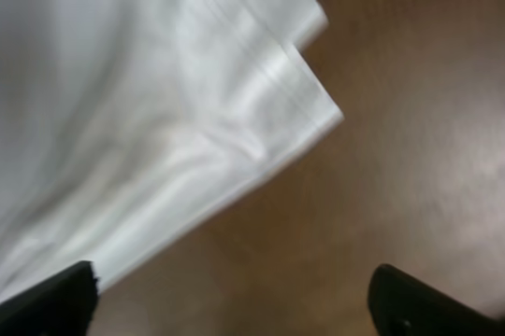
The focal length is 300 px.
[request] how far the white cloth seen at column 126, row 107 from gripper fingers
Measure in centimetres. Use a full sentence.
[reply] The gap from the gripper tips to the white cloth seen at column 126, row 107 is around 19.5 centimetres.
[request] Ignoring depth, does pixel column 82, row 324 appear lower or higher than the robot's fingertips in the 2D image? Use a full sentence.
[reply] In the 2D image, pixel column 82, row 324 appears lower than the robot's fingertips.
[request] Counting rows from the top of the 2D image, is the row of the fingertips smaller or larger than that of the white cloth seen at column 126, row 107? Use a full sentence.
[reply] The row number is larger for the fingertips.
